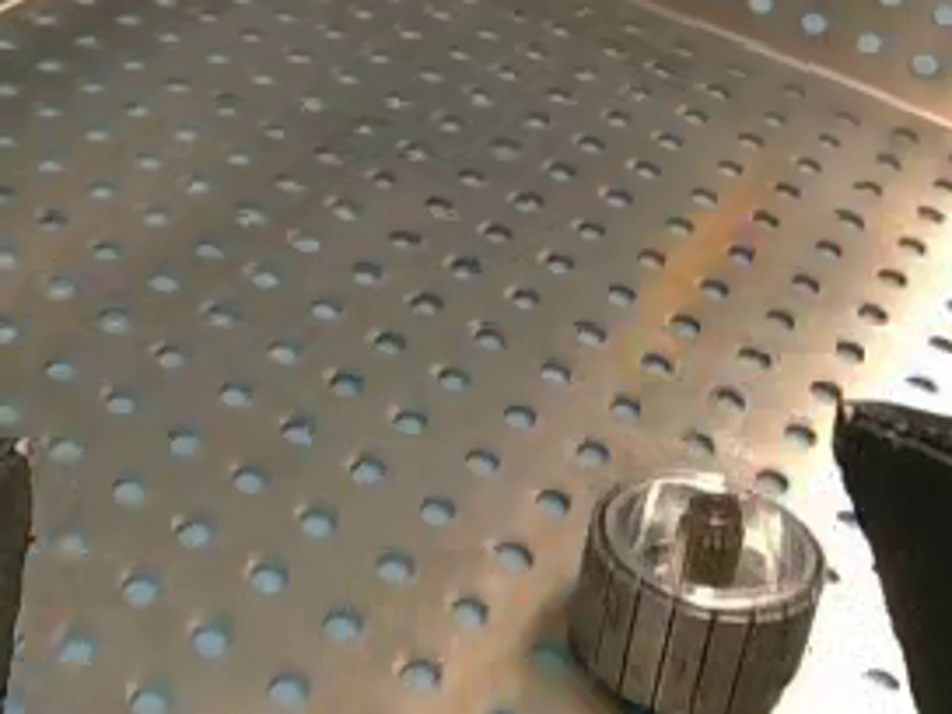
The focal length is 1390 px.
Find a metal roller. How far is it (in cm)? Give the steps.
Location: (698, 593)
Endpoints: (586, 569), (810, 627)
Span in pixels = sqrt((810 - 586)**2 + (627 - 569)**2) = 231 px
True span ~ 3.2 cm
Distance = focal length * true span / span in pixels = 1390 * 3.2 / 231 = 19.3 cm
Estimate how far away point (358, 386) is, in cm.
25.2
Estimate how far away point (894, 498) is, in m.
0.099
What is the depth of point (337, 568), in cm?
21.9
